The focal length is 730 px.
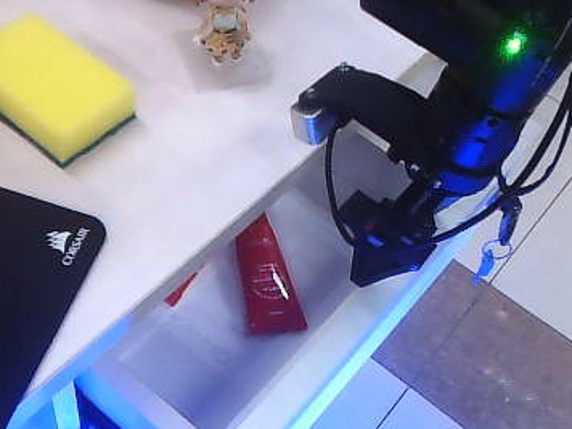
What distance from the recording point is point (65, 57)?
498 mm

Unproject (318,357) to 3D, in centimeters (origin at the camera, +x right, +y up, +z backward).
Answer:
(2.1, -9.2, -46.5)

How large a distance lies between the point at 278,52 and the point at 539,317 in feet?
3.356

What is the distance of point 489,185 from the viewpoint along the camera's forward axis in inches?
19.73

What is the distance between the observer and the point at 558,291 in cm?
147.4

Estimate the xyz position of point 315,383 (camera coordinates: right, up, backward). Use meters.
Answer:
(0.019, -0.107, -0.454)

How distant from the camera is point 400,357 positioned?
1312mm

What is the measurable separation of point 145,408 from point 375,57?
340mm

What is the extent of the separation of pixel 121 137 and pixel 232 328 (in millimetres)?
154

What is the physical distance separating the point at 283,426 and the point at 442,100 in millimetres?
213

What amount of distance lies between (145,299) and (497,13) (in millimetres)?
249

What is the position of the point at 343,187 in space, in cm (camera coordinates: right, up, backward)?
(4.8, 2.3, -61.8)

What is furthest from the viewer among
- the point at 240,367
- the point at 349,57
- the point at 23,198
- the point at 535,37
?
the point at 349,57

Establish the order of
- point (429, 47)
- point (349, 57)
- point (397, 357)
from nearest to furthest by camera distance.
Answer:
point (429, 47)
point (349, 57)
point (397, 357)

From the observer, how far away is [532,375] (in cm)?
134.0

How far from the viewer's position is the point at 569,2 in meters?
0.349

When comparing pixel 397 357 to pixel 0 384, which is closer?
pixel 0 384

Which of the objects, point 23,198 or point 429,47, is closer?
point 429,47

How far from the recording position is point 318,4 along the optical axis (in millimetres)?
639

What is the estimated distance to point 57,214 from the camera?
45.4cm

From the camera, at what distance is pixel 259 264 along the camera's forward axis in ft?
1.731

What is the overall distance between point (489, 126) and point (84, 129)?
249 mm

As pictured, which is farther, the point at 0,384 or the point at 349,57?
the point at 349,57
